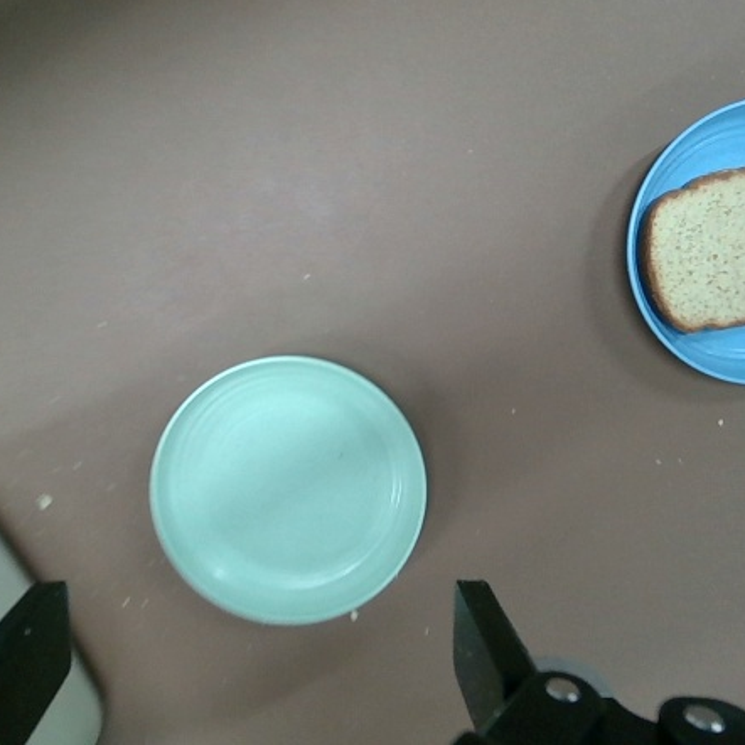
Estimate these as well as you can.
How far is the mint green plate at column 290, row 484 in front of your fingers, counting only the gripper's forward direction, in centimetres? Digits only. 31.7
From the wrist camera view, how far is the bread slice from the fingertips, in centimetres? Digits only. 43.4
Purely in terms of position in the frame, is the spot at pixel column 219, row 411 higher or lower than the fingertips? higher
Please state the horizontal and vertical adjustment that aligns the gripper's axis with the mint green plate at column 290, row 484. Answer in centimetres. 0.1 left; 6.8 down
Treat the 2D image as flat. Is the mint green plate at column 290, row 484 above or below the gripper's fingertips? above
